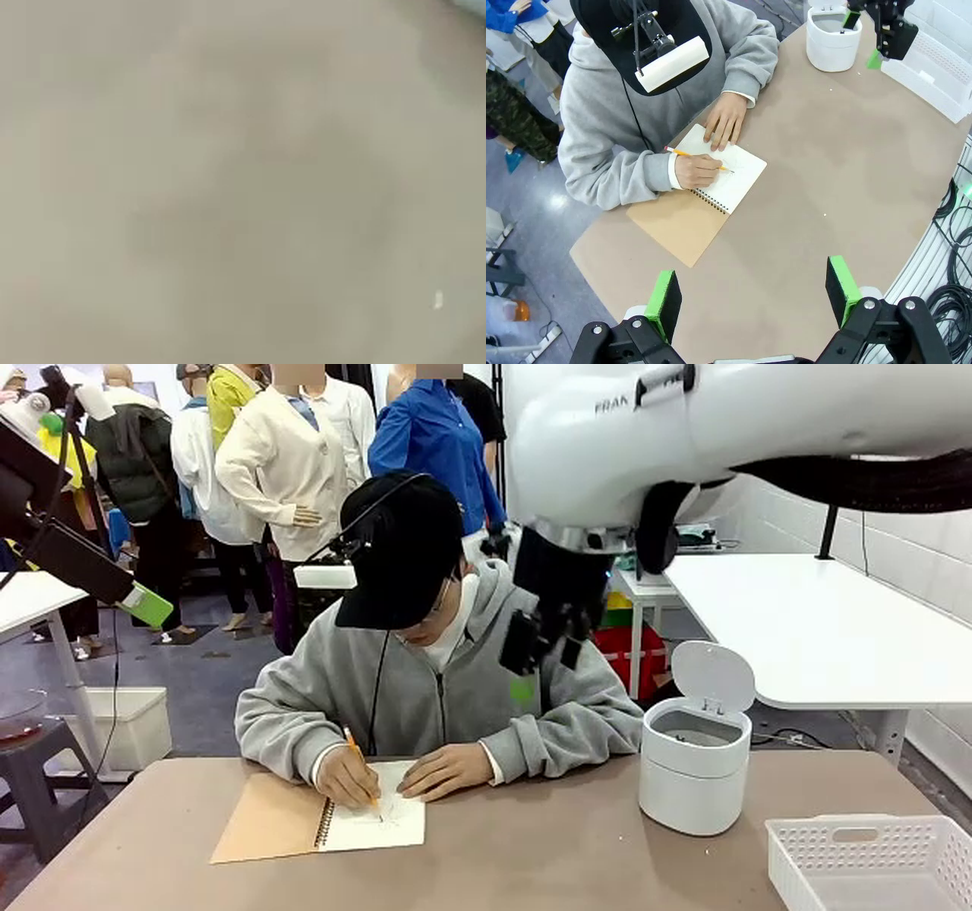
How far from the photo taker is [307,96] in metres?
0.397

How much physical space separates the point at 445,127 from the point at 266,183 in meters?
0.121

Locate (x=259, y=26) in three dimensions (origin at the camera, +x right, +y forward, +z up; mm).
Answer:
(9, 395, 99)

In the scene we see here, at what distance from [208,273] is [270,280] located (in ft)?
0.130

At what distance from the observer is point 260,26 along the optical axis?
39.5cm

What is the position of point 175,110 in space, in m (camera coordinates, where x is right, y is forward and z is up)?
(-0.043, 0.400, 0.046)

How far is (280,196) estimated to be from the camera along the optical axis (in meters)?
0.402

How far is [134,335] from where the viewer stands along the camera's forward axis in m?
0.411

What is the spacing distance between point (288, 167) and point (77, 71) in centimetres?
15.1

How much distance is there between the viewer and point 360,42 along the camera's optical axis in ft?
1.291

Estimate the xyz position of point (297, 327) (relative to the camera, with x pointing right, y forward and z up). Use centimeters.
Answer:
(3.5, 40.7, -9.5)

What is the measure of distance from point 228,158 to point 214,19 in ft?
0.293

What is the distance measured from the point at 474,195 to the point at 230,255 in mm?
166

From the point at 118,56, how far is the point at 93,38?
0.022m

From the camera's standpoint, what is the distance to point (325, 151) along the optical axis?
1.309 ft

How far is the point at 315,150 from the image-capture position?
1.310ft

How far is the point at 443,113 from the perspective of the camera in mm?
395

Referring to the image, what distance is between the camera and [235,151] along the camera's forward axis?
0.401m
